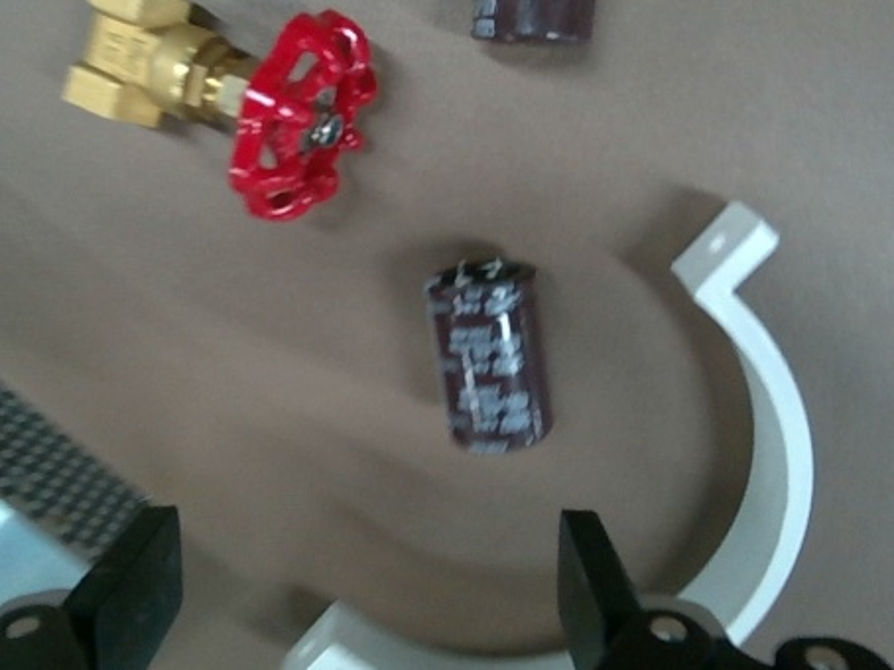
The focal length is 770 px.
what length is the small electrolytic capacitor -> 0.053m
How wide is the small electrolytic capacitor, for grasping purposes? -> 0.027m
